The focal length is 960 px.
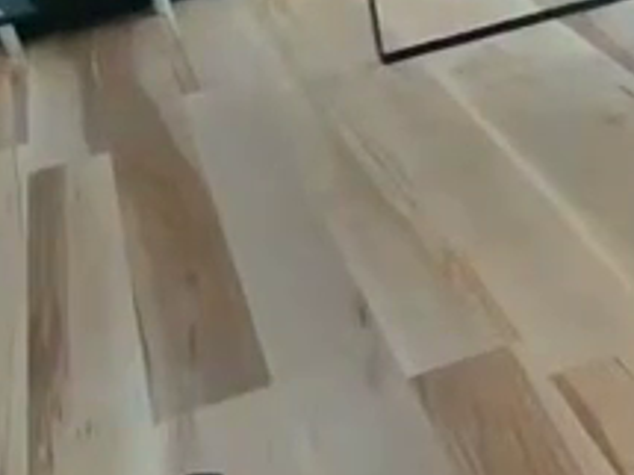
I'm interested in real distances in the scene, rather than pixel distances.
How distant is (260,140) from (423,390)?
0.734 feet

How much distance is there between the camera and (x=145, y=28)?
2.284ft

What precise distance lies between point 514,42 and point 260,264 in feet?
0.765

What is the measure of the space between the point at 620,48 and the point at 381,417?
0.980 feet

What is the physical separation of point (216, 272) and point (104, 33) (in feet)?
1.124

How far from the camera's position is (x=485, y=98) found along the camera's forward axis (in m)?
0.501

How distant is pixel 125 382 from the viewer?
14.23 inches

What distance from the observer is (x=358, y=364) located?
1.121ft

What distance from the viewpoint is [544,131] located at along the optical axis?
46.1cm

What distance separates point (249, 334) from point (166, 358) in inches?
1.28

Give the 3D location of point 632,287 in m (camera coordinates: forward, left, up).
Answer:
(0.347, -0.118, -0.019)

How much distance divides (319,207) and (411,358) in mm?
121

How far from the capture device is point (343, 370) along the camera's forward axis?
0.342 metres

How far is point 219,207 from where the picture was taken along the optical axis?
459 mm

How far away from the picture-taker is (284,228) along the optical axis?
432mm

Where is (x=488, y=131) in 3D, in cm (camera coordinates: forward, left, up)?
(47.2, -8.5, 5.1)

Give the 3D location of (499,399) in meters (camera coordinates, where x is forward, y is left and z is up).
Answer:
(0.312, -0.062, -0.054)

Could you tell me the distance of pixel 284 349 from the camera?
359 mm
